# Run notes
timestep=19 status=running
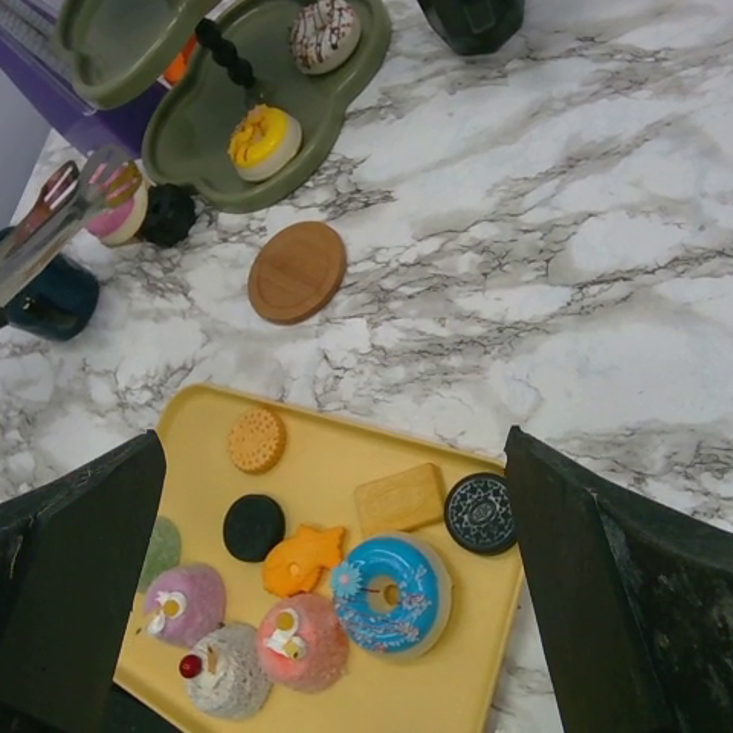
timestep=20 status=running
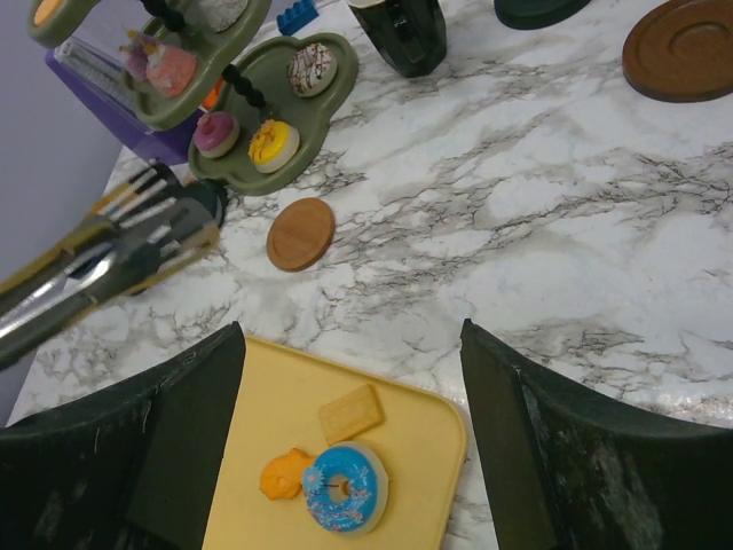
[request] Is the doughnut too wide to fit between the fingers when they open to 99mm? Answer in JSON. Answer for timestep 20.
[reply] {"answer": false}
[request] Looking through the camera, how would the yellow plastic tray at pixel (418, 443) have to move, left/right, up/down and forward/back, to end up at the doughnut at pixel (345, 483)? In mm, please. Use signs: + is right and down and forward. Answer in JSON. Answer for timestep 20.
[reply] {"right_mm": -58, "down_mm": 28, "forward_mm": -10}
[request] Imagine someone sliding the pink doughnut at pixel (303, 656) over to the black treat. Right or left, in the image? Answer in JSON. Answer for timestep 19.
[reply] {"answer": "right"}
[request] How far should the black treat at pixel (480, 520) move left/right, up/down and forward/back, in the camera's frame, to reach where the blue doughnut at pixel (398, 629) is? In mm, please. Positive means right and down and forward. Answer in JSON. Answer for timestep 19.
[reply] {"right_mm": -47, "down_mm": 54, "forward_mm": -19}
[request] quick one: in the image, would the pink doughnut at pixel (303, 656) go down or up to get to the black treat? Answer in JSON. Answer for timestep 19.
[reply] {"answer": "up"}
